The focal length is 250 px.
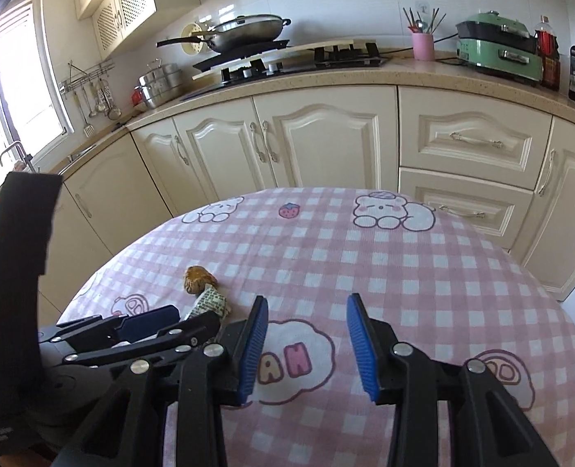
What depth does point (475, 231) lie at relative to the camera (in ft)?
0.594

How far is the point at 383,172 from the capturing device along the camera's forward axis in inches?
25.47

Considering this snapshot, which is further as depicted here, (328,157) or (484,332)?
(328,157)

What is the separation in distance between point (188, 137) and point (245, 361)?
99.8cm

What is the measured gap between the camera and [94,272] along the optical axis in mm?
988

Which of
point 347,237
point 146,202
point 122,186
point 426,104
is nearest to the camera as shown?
point 347,237

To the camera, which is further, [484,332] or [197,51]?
[197,51]

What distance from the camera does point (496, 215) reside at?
532mm

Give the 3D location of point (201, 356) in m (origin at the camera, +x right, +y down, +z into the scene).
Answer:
(-0.029, 0.040, 0.073)

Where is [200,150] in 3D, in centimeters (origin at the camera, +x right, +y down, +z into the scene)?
(-34.5, -32.6, 92.1)

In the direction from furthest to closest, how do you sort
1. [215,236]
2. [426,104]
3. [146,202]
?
1. [146,202]
2. [426,104]
3. [215,236]

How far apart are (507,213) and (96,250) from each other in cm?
164.8

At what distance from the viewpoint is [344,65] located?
58.3 cm

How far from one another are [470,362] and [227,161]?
94.1 cm

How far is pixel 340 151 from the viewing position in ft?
2.191

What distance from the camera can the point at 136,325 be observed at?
5.77 inches

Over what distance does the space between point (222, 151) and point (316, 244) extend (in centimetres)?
77.0

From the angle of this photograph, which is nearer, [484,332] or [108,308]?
[484,332]

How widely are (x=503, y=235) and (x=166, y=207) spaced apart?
1.592m

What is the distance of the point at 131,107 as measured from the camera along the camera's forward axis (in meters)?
1.426

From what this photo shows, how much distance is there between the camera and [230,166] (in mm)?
909

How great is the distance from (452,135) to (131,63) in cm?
205.0

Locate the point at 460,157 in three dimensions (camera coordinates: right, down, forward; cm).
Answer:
(42.4, -19.4, 49.9)
